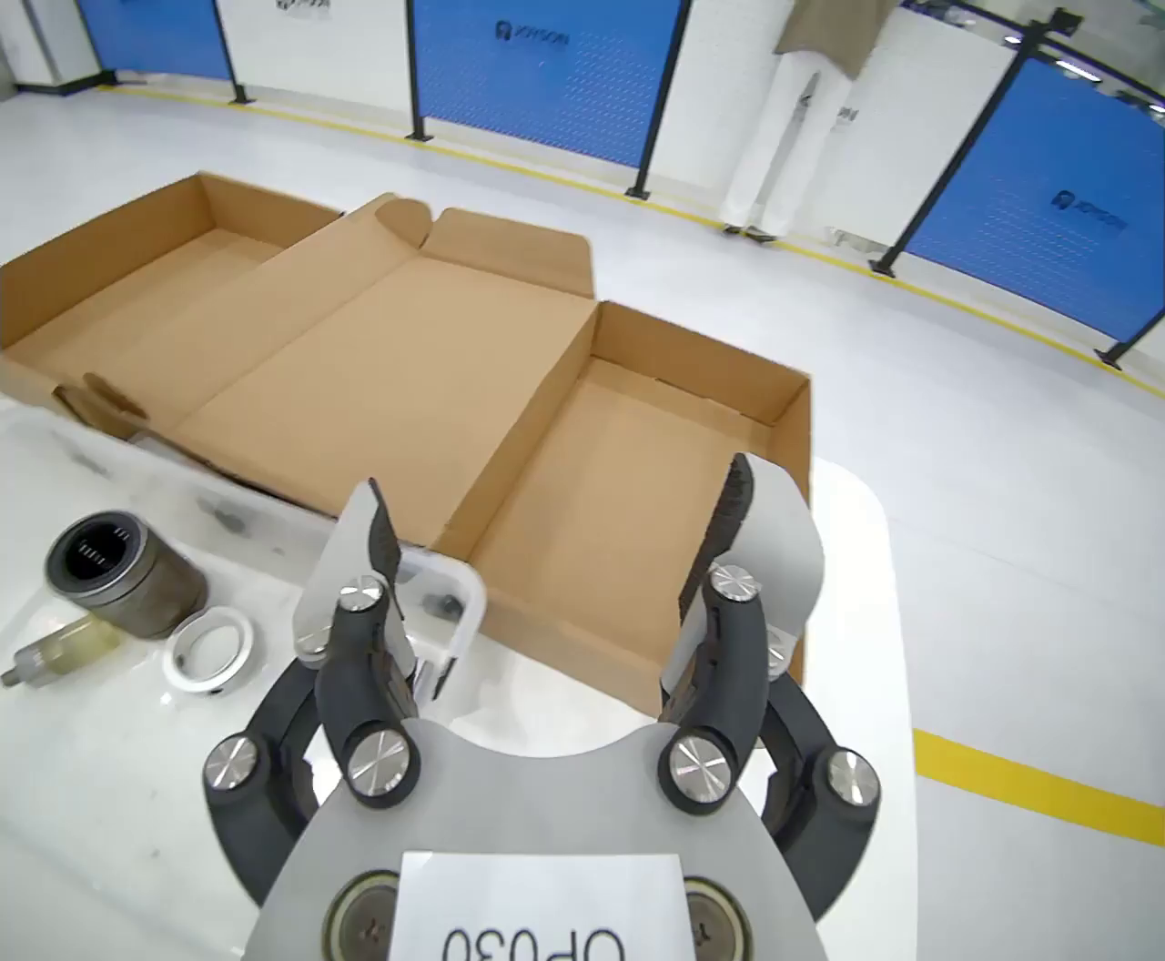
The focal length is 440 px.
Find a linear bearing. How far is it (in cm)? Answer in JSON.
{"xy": [125, 571], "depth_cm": 20.8}
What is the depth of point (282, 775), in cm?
7.3
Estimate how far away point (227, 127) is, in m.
2.219
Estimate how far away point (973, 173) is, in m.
1.911
